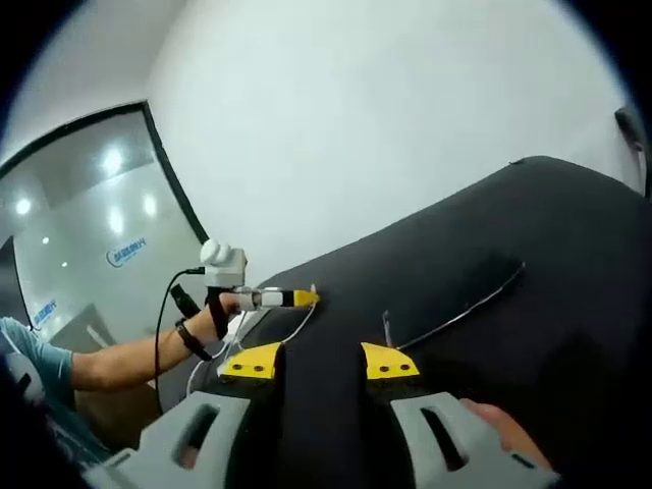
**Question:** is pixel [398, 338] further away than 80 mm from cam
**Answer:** yes

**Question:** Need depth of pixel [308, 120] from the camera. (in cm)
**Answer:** 57.3 cm

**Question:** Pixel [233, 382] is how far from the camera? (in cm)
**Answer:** 6.4 cm

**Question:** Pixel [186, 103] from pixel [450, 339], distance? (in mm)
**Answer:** 1275 mm

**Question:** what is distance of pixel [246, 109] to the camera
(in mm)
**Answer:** 636 mm

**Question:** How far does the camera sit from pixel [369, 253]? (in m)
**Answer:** 0.492 m

